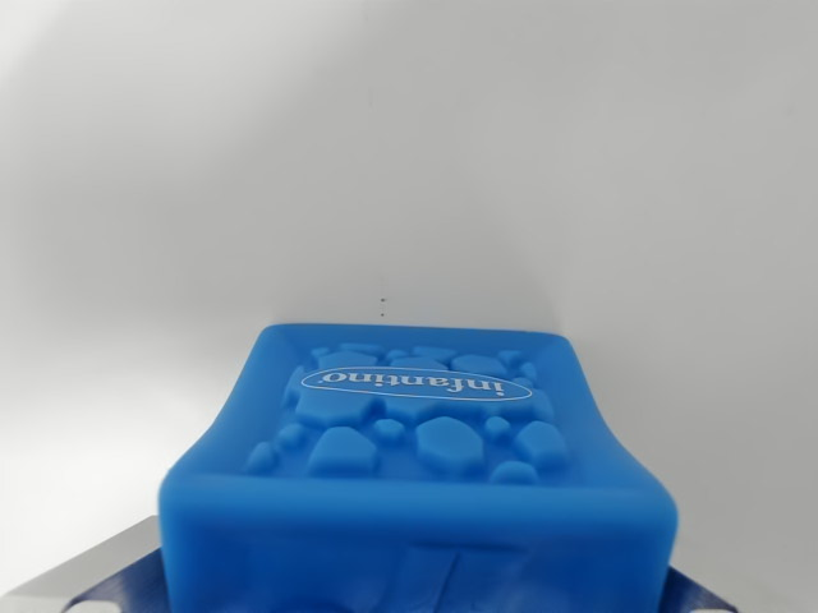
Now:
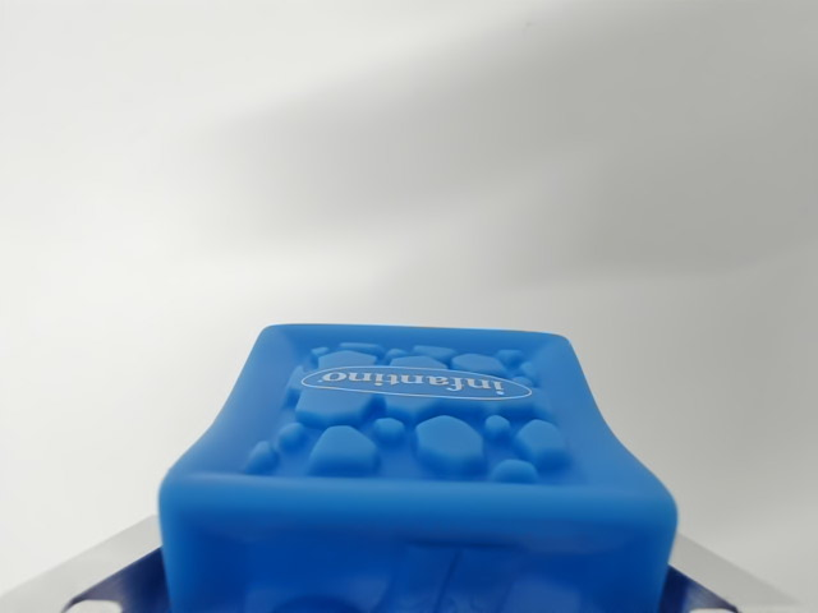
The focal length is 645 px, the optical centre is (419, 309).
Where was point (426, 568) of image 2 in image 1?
moved
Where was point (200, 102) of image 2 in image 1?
out of view
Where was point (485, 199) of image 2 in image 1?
hidden
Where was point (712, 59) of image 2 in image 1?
[721, 214]
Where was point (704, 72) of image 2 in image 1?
[715, 239]
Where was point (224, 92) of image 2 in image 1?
out of view
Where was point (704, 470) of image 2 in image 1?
out of view
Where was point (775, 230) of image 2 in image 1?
out of view
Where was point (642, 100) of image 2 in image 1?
[620, 323]
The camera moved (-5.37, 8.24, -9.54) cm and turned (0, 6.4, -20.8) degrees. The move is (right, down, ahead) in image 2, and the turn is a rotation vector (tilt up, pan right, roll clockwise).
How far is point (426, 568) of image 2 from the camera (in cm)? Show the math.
In image 1: it moved, so can't triangulate
Depth ~ 7.3 cm
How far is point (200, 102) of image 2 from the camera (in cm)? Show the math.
In image 1: out of view, so can't triangulate
Depth ~ 21.8 cm
